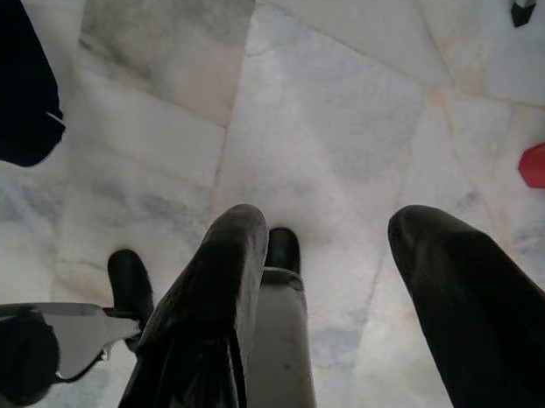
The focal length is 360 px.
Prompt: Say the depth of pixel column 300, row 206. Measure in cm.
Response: ~63.3 cm

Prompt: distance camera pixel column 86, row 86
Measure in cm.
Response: ~64.7 cm

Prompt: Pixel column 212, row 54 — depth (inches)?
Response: ~24.6 in

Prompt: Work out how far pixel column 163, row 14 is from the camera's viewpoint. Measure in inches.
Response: ~24.6 in

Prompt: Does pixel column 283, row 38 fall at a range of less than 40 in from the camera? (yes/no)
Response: yes

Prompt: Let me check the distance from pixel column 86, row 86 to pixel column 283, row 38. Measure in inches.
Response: ~14.6 in

